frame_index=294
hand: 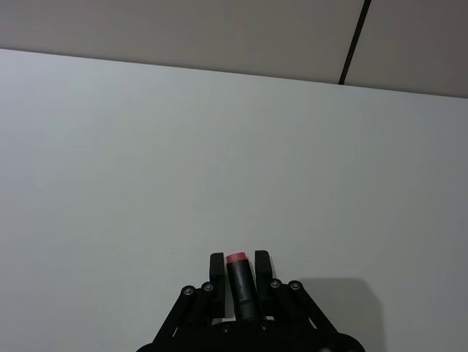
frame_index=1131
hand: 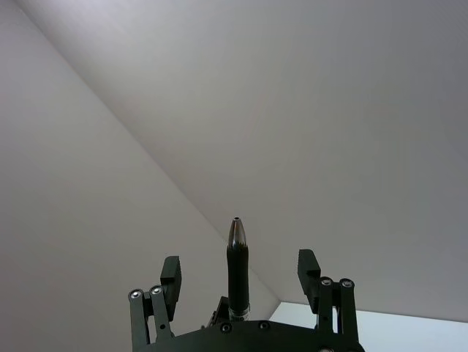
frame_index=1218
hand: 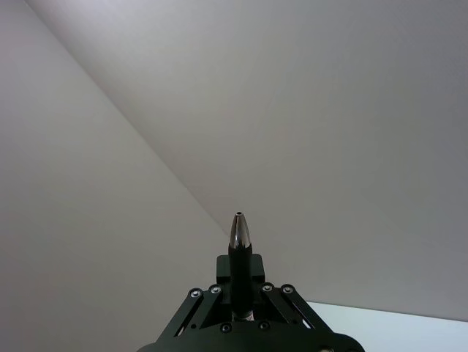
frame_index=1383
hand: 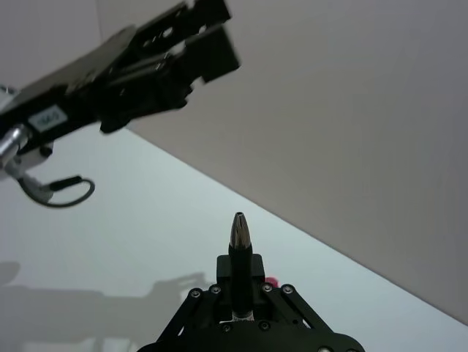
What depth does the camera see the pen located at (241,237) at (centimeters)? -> 15 cm
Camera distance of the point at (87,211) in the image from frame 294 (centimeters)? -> 20 cm
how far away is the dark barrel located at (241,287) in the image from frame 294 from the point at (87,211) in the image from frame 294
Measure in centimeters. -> 12 cm
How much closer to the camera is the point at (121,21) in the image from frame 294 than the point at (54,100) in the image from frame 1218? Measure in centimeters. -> 44 cm
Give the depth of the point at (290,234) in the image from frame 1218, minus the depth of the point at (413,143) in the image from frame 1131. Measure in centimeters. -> 29 cm
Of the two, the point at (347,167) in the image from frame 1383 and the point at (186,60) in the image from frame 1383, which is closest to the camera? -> the point at (186,60) in the image from frame 1383
